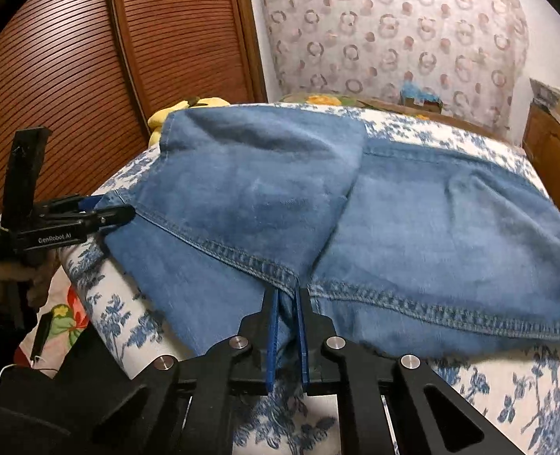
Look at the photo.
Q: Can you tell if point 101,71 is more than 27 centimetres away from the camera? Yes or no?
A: Yes.
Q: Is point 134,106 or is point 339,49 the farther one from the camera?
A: Point 339,49.
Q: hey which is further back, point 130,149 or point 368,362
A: Point 130,149.
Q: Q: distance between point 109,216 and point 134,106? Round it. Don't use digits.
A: Eighty-one centimetres.
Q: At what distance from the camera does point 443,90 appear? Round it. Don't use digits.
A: One hundred forty-one centimetres.
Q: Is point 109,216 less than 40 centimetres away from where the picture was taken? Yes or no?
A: Yes.
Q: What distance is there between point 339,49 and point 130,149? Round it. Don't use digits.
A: One hundred seventy-seven centimetres.
